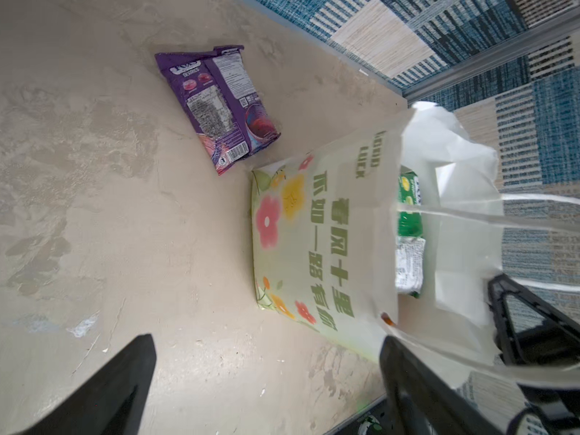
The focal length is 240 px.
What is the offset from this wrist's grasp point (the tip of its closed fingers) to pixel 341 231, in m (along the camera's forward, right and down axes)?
(0.101, 0.049, -0.038)

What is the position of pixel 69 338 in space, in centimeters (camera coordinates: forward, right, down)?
(23.4, -23.0, 11.8)

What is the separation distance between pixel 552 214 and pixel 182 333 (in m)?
0.740

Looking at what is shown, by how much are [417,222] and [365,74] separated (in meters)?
0.498

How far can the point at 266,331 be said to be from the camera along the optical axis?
1.276 feet

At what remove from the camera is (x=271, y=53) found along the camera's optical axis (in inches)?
16.84

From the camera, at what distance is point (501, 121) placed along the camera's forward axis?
0.627 m

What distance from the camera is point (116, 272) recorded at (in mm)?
263

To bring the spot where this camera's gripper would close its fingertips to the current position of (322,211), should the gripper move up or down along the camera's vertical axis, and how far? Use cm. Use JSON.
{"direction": "up", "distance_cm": 5.3}

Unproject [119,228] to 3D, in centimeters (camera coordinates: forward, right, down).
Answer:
(26.6, -20.0, 1.2)

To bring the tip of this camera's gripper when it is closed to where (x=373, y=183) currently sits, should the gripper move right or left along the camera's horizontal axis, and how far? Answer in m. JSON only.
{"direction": "right", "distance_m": 0.067}

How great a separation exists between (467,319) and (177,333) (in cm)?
32.5

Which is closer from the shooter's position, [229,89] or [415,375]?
[415,375]

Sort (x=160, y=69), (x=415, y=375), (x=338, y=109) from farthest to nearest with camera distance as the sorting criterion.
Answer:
(x=338, y=109) > (x=160, y=69) > (x=415, y=375)

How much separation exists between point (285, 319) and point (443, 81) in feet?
2.351

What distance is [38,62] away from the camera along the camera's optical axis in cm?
22.6

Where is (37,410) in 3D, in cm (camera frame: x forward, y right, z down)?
(21.7, -24.6, 17.6)

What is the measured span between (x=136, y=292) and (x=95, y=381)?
0.246 meters

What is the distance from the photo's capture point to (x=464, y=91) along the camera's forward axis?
0.683 meters

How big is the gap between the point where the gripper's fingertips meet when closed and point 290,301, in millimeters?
177

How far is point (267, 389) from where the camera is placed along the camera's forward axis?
385 millimetres

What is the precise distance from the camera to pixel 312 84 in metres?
0.491

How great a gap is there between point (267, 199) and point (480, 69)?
690 mm

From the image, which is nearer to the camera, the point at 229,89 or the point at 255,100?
the point at 229,89

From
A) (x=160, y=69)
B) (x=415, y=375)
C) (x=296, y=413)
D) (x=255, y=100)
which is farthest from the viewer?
(x=296, y=413)

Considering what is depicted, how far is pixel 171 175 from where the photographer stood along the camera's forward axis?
30.7 centimetres
